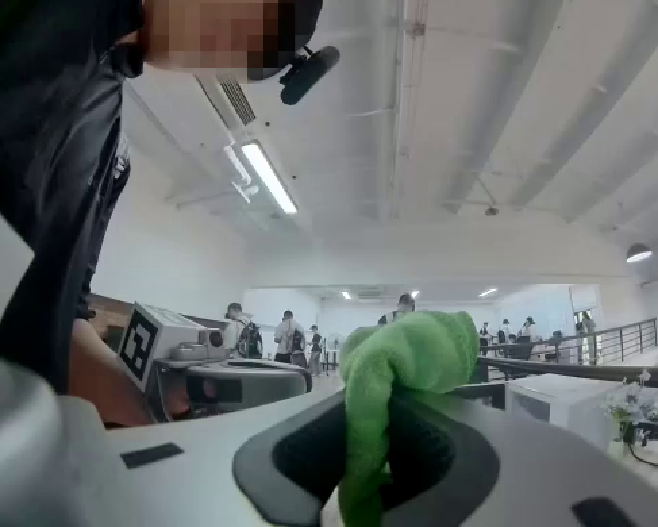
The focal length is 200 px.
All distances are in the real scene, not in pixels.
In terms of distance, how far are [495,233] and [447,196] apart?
122.0cm

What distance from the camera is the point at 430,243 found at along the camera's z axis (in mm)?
3269

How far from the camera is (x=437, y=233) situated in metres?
3.291

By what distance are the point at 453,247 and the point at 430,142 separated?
1835 millimetres

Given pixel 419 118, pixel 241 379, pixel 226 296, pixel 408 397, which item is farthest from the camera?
pixel 226 296

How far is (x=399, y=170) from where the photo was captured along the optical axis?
249.6 cm

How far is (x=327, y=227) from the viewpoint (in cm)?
382.2

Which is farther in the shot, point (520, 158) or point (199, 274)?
point (199, 274)

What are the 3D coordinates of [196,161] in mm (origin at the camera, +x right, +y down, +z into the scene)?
(-1732, -1325, 2384)

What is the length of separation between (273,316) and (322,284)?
1.307 m

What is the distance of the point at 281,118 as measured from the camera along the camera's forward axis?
2076 millimetres

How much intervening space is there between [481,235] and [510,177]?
3.736 feet

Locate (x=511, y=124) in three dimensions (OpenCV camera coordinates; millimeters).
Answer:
(2136, -1830, 1680)

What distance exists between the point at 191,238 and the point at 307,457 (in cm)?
370.0

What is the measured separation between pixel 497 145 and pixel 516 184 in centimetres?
104.7

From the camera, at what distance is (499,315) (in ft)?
11.282

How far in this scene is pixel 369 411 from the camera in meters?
0.077

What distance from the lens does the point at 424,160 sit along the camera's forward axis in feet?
8.008

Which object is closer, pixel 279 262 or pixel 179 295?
pixel 179 295

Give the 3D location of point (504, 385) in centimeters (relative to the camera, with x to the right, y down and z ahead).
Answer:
(76.2, 53.5, 59.3)

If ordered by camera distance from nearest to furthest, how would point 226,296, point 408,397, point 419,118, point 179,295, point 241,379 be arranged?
point 408,397
point 241,379
point 419,118
point 179,295
point 226,296

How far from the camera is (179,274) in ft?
9.159

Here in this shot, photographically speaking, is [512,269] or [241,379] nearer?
[241,379]
